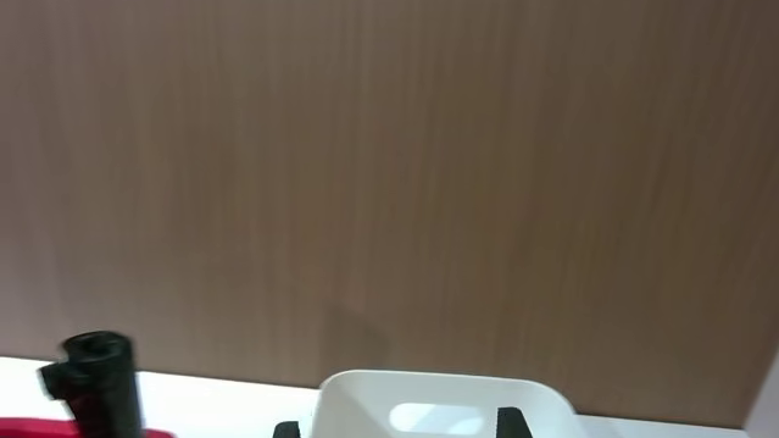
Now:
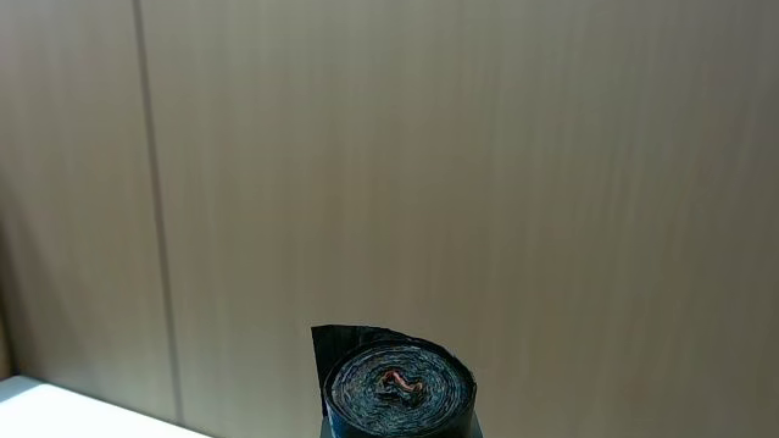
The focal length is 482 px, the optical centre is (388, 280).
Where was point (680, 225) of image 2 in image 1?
[412, 51]
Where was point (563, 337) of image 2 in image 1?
[318, 178]
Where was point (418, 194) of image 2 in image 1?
[144, 20]
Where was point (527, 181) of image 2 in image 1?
[262, 2]
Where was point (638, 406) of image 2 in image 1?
[391, 241]
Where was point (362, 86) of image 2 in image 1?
out of view
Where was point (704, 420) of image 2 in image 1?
[445, 246]
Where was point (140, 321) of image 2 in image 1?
out of view
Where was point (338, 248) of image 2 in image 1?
[57, 92]
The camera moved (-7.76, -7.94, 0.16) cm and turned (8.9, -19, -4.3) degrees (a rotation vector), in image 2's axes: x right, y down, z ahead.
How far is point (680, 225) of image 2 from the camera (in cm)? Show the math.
In image 1: (412, 51)
Lens distortion: small
Without the rotation = (412, 51) rotated by (-8.9, 19, 4.3) degrees = (590, 132)
Parallax in y = 132 - 225 = -93 px
Pixels from centre = 132 - 280 = -148 px
Depth = (focal length · move down - pixels from centre · move ahead) / parallax = (482 · (-7.94) - (-148) · 0.16) / (-93) = (-3827.08 - (-23.68)) / (-93) = -3803.4 / (-93) = 40.9 cm
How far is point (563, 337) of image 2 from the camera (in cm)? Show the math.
In image 1: (318, 178)
Lens distortion: small
Without the rotation = (318, 178) rotated by (-8.9, 19, 4.3) degrees = (484, 255)
Parallax in y = 255 - 337 = -82 px
Pixels from centre = 255 - 280 = -25 px
Depth = (focal length · move down - pixels from centre · move ahead) / parallax = (482 · (-7.94) - (-25) · 0.16) / (-82) = (-3827.08 - (-4)) / (-82) = -3823.08 / (-82) = 46.6 cm
